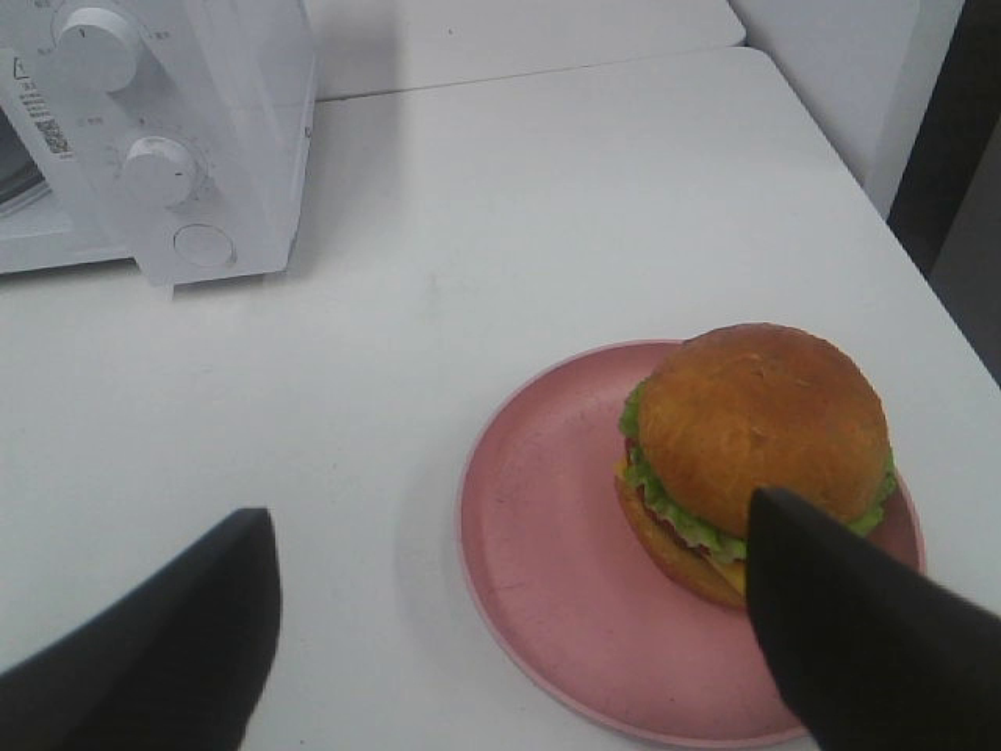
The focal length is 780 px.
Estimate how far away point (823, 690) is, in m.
0.094
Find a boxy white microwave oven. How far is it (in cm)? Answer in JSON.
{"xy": [158, 118], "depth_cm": 43.8}
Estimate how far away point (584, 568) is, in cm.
37.5
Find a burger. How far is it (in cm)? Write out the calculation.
Position in the image: (753, 406)
Edges: (628, 522), (868, 384)
Size in pixels = sqrt((868 - 628)^2 + (522 - 384)^2) = 277 px
True size ≈ 12.3 cm
Distance = focal length * true size / size in pixels = 780 * 12.3 / 277 = 34.6 cm
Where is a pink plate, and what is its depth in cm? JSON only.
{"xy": [659, 664], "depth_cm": 34.3}
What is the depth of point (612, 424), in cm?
42.8
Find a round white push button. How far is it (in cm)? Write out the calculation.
Position in the image: (204, 246)
Edges: (174, 245), (232, 245)
Size in pixels = 232 - 174 = 58 px
True size ≈ 3.6 cm
Distance = focal length * true size / size in pixels = 780 * 3.6 / 58 = 48.4 cm
